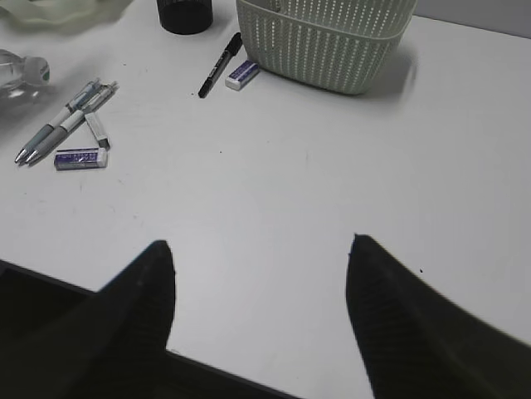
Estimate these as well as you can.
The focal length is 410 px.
| fingertips → the pens at (60, 118) | 42.7 centimetres. |
